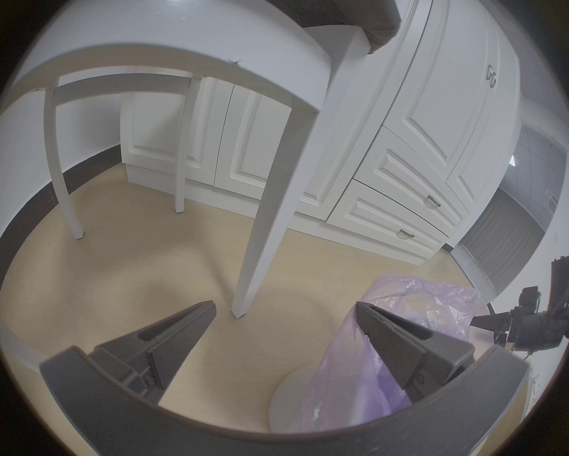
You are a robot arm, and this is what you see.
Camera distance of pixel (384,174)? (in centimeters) 42 centimeters.
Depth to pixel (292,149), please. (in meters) 0.10 meters.
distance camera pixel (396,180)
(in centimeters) 43 centimeters.
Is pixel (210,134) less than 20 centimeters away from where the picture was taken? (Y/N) N.
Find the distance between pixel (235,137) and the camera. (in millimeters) 369 millimeters.
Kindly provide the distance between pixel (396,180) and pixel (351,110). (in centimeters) 27 centimeters.
